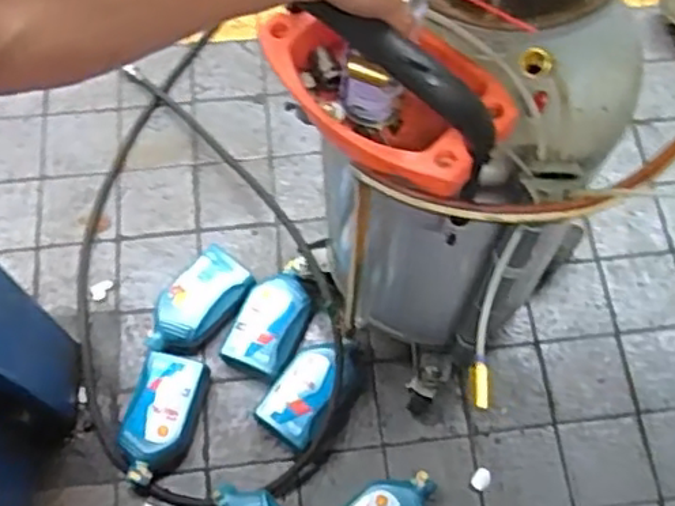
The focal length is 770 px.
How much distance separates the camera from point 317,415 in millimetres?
1312

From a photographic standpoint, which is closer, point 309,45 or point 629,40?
point 309,45

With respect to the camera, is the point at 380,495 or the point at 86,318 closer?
the point at 380,495

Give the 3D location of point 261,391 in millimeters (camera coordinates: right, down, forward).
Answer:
(-135, 248, 1394)

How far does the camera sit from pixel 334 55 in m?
0.772

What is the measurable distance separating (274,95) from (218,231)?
33.3 cm

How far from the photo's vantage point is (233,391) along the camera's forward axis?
1.408 metres

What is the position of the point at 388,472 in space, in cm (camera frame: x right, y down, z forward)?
(8.7, 37.5, 132.1)

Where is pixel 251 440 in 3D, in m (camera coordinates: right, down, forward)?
(-0.152, 0.330, 1.372)

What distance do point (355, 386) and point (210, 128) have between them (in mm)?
638

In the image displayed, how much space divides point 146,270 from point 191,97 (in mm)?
406

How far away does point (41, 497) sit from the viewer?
1331 mm

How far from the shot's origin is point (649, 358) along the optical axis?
1.336 meters

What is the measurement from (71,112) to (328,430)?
88.2cm

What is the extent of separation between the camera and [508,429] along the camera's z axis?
4.345 ft

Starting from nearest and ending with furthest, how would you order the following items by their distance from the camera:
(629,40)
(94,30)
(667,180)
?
(94,30) → (629,40) → (667,180)

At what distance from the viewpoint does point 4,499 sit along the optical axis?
1316 mm

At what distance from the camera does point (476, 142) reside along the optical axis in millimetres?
645

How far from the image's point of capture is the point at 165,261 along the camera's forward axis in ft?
4.936

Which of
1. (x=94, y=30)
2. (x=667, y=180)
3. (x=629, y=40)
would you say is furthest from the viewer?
(x=667, y=180)

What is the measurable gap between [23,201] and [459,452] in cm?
97.2

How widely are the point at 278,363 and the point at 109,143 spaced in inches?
24.51

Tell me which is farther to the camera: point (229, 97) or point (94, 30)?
point (229, 97)
